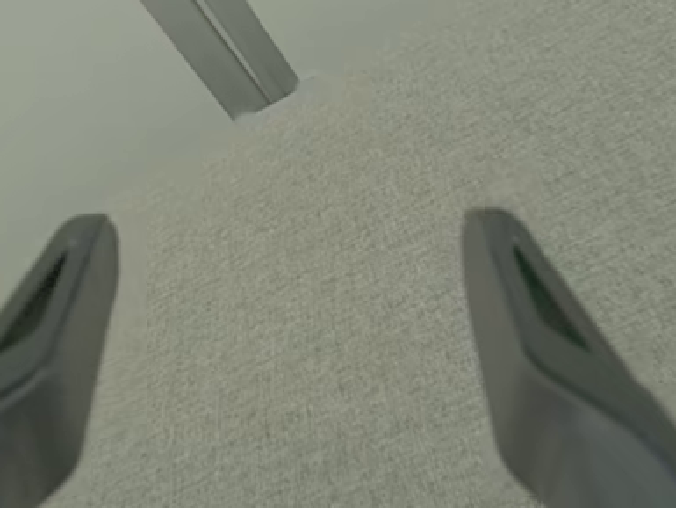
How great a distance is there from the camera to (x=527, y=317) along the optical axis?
9.1 centimetres

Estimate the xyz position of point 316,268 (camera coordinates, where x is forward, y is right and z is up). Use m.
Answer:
(0.324, -0.008, -0.005)

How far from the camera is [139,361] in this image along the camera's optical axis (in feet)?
1.122

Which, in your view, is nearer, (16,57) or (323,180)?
(323,180)

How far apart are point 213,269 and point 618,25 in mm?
188

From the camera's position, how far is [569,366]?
85 millimetres

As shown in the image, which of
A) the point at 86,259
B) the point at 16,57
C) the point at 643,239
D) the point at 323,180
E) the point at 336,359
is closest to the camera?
the point at 86,259

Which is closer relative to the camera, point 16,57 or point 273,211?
point 273,211

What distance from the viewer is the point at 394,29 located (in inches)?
29.34

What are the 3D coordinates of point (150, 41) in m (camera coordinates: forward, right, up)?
(0.739, -0.165, 0.187)

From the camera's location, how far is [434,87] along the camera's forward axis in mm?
380

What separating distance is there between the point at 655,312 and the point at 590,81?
0.370ft

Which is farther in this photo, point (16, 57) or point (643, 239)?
point (16, 57)

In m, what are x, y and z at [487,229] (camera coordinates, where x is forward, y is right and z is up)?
(0.103, 0.017, 0.003)

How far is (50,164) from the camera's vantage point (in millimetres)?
808

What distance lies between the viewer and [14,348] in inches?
3.36

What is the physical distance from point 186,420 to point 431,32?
23.8 cm

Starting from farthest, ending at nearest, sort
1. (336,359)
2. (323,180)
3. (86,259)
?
(323,180)
(336,359)
(86,259)

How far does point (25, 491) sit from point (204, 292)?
27.2 centimetres

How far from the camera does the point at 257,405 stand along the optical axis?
29.0 centimetres

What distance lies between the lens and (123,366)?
344mm

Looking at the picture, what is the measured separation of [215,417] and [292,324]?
41mm

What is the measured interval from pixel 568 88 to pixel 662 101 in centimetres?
3.9
